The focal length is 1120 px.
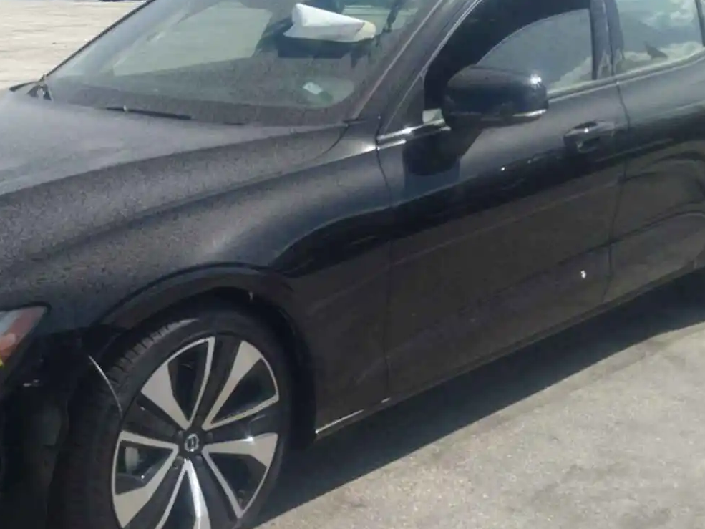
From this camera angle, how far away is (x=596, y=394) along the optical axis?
4.40m

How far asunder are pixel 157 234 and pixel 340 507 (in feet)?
3.78

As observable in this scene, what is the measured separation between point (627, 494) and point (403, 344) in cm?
89

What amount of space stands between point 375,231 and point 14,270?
3.61 feet

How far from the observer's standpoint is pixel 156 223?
2803mm

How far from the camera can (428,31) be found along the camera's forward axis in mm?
3569

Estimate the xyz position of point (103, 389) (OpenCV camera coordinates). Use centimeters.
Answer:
(-59, 30, 262)

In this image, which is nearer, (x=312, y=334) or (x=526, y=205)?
(x=312, y=334)

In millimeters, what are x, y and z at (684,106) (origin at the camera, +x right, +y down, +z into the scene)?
(1271, -605, 4519)

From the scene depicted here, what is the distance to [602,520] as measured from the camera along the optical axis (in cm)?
346

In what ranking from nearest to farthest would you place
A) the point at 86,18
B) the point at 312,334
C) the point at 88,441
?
1. the point at 88,441
2. the point at 312,334
3. the point at 86,18

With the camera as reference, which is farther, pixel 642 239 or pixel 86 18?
pixel 86 18

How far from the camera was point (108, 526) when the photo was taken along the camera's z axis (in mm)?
2719

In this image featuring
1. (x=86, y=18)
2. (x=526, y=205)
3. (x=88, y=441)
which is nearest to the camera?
(x=88, y=441)

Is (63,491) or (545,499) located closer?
(63,491)

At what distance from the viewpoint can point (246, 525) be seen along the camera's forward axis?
10.3 ft

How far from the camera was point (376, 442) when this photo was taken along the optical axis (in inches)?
154

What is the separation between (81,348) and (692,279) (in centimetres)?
343

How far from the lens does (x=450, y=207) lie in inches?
137

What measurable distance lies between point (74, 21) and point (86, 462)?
26365mm

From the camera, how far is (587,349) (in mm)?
4881

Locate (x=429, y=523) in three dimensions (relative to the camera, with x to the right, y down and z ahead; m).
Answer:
(0.23, 0.78, 3.37)

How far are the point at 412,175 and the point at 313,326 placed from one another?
59cm
